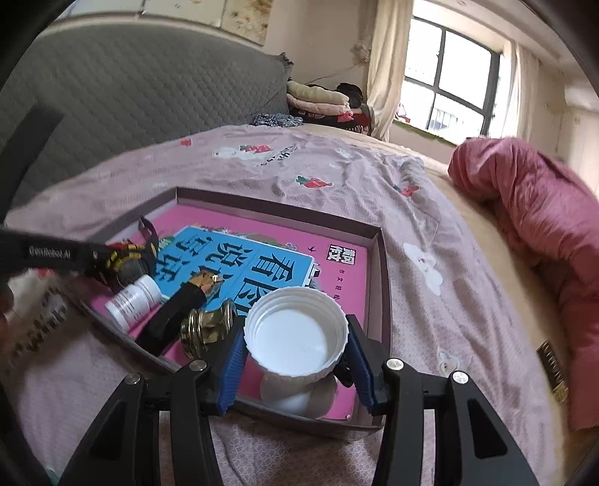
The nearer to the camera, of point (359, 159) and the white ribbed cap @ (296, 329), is the white ribbed cap @ (296, 329).
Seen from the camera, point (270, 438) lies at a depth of 10.6 cm.
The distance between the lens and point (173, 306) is 14.1 cm.
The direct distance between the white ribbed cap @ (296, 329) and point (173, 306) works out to 9.2 cm.
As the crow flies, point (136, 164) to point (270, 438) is 61.7 cm.
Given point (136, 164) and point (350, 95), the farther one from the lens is point (350, 95).
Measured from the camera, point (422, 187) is 45.9 cm away.
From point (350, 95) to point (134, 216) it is 252.4 cm.
